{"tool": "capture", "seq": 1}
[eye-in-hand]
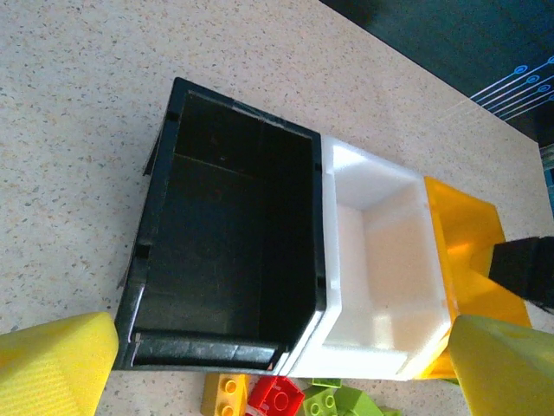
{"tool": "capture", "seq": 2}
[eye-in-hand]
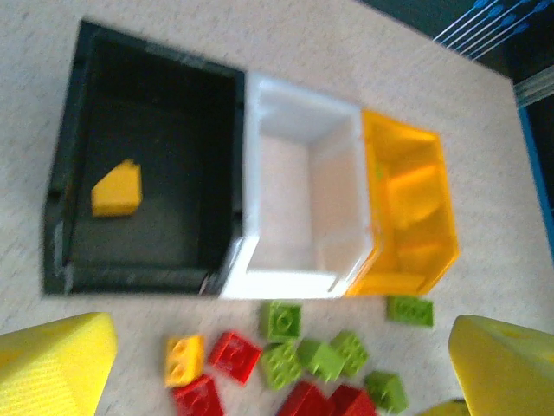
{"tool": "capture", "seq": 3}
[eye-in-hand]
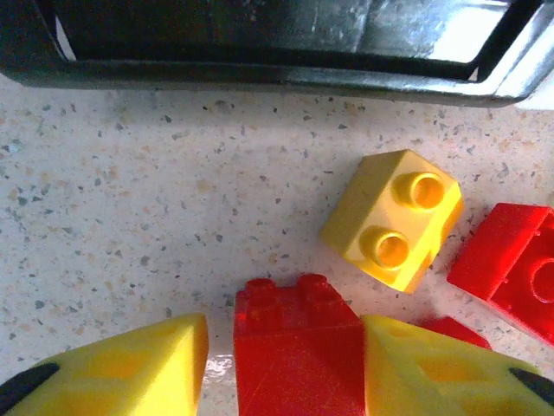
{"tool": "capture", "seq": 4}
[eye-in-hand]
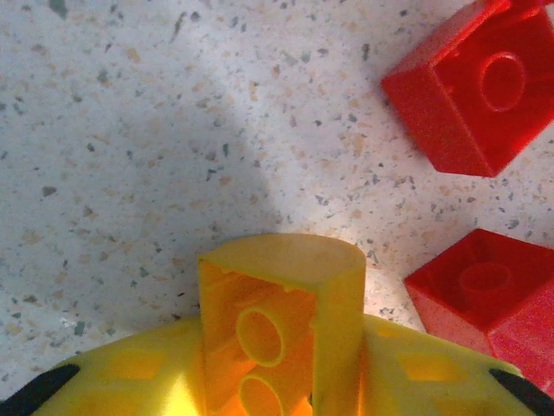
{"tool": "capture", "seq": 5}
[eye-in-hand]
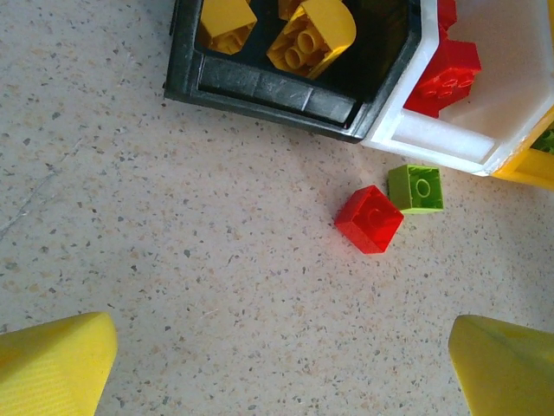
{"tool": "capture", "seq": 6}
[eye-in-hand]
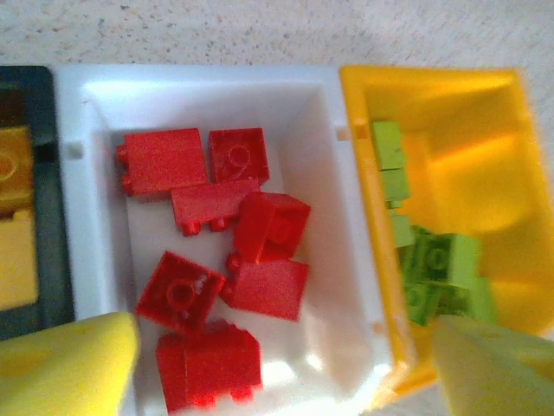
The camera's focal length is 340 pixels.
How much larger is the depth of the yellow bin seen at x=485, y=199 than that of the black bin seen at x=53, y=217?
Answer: Just about 10.0 cm.
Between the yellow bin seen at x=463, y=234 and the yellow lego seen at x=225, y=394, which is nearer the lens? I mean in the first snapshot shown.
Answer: Should be the yellow lego.
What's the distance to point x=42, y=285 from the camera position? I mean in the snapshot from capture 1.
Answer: 22.4 cm from the camera.
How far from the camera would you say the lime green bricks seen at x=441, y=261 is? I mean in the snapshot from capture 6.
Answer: 20.7 cm.
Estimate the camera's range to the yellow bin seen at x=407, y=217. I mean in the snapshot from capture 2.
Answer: Maybe 40.5 cm.
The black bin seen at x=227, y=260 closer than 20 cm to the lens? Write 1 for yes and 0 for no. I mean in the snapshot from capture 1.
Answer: 0
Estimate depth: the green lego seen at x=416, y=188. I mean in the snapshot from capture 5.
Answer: The depth is 23.3 cm.
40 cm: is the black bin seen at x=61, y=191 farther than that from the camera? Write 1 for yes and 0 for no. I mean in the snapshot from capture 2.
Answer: 0
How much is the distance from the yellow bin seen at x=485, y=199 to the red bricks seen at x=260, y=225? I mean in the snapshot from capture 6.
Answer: Just about 15.5 cm.
